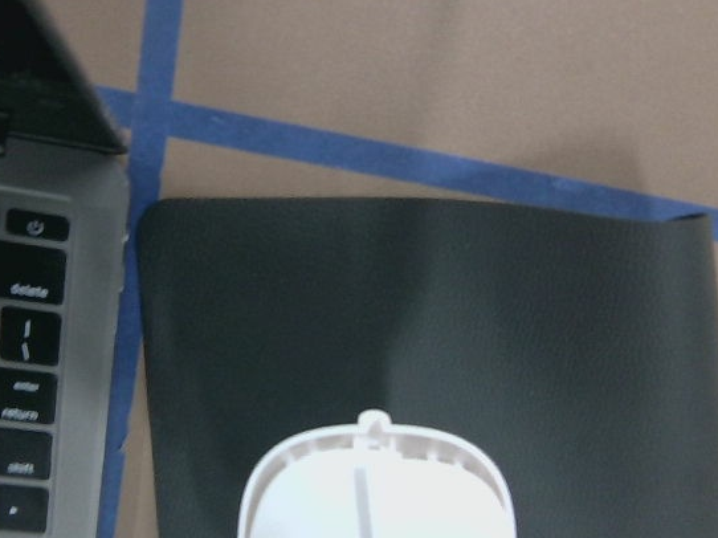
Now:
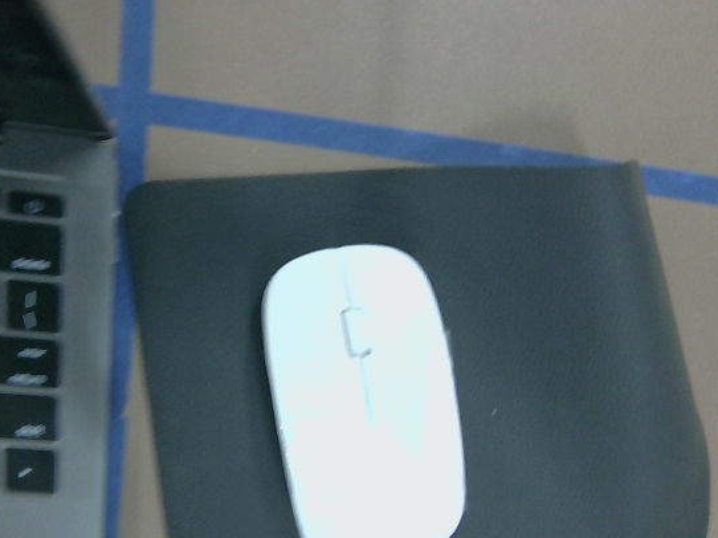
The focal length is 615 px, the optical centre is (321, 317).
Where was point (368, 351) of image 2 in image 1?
moved
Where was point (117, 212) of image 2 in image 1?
moved
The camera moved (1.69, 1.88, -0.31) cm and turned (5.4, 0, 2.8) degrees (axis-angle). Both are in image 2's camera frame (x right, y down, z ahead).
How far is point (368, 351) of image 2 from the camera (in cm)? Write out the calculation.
Same point in image 1: it moved, so can't triangulate
Depth by eye ≈ 19.8 cm
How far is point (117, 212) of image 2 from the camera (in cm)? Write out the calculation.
Same point in image 1: it moved, so can't triangulate
Depth by eye ≈ 18.9 cm
